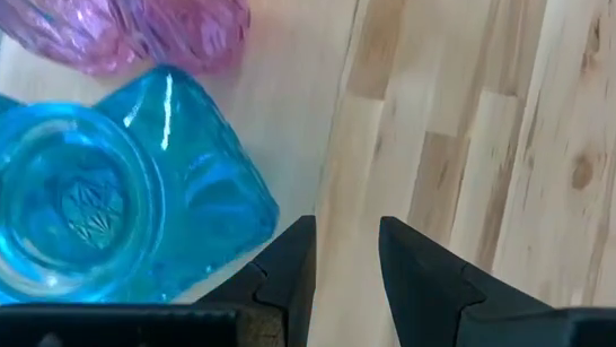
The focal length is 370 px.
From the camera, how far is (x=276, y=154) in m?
0.204

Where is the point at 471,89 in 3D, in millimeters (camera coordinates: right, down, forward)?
(156, -80, 342)

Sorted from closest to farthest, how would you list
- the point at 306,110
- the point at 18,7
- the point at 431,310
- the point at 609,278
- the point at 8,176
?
the point at 431,310 → the point at 8,176 → the point at 18,7 → the point at 306,110 → the point at 609,278

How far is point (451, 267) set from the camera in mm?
73

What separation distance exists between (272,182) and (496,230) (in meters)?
0.244

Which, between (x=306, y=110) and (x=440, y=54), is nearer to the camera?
(x=306, y=110)

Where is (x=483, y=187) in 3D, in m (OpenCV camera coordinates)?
(0.166, 0.013, 0.340)

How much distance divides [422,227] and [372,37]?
7.38 inches

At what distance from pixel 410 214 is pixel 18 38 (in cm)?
30.5

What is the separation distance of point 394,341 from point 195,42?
0.312 metres

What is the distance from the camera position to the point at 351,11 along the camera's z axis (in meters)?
0.203

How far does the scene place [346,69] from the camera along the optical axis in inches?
13.73

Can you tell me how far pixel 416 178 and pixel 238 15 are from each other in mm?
235

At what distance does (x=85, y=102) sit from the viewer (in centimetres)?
20.9

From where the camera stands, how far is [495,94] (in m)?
0.341

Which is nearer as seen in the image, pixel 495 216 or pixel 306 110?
pixel 306 110

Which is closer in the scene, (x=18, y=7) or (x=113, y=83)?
(x=18, y=7)

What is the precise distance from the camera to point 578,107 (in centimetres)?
33.6

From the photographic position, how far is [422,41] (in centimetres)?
34.5

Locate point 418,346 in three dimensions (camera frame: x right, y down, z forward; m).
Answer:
(0.023, 0.037, 0.077)

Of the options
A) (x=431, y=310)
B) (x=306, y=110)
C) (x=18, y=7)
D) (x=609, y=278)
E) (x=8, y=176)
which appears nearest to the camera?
(x=431, y=310)

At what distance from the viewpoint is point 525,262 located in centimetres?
33.7

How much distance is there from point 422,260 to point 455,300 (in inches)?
0.58
